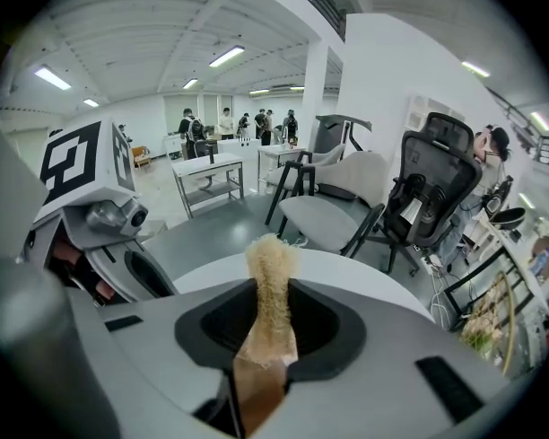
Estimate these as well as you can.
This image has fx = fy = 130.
How far is the spot at <197, 107> to the spot at <187, 200> in centimetres?
=> 583.3 centimetres
What distance separates the spot at <259, 206> from the camera in centimetres?
=> 152.1 centimetres
Of the spot at <197, 107> and the spot at <388, 248>, which sits deeper in the scene?
=> The spot at <197, 107>
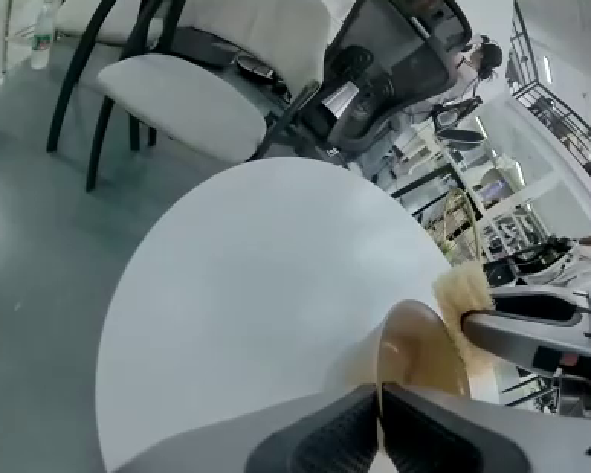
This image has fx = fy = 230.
How far is the spot at <356, 283> to the spot at <190, 173> in centimetres?
=> 103.2 centimetres
What distance separates the spot at <356, 283> from the camera in centimetres?
=> 19.9 centimetres
Of the spot at <490, 136> and the spot at <374, 275>, which sits deeper in the scene?
=> The spot at <490, 136>
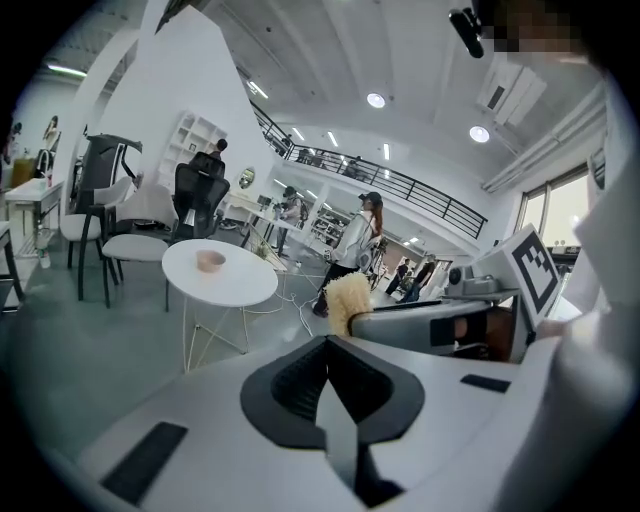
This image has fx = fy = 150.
How far is the spot at <454, 334> to the scrubber at <347, 301> in centimetres?
=> 8.6 centimetres
What distance separates the scrubber at <347, 301> from the camera in centimetres?
=> 12.7 centimetres
Of the spot at <294, 312> and the spot at <441, 143>, which sits deeper in the scene?
=> The spot at <441, 143>
